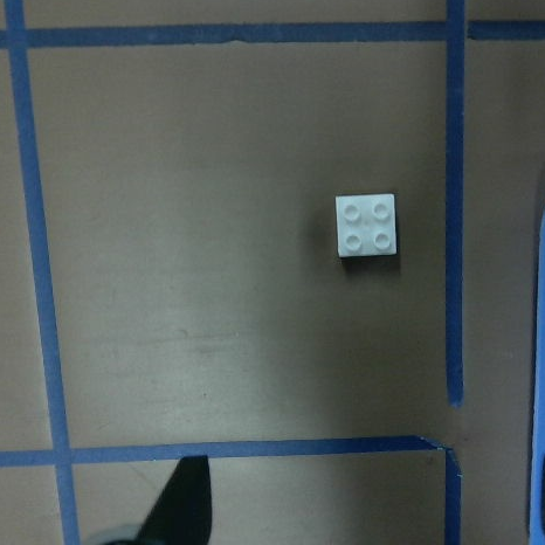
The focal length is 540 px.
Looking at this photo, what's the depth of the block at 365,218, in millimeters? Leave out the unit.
295
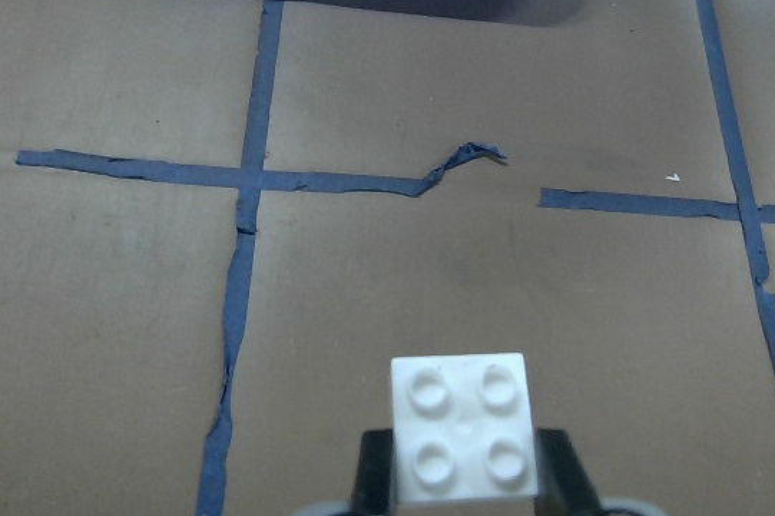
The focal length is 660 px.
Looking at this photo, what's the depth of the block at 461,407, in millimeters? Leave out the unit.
147
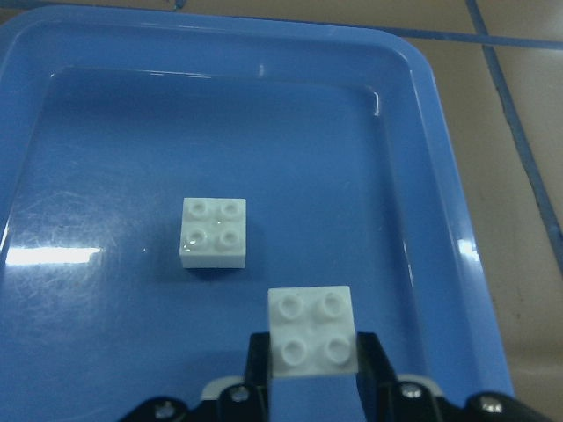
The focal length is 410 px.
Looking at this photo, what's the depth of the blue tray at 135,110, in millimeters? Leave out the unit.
255
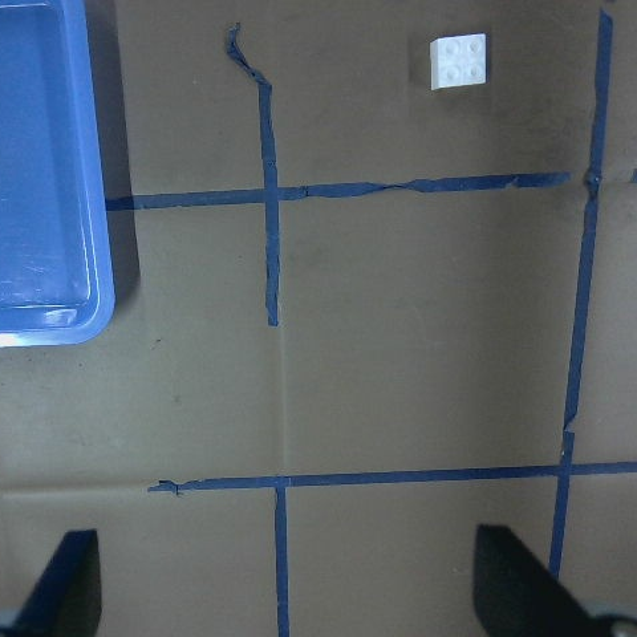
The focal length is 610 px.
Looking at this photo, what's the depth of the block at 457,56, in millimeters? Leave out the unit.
412
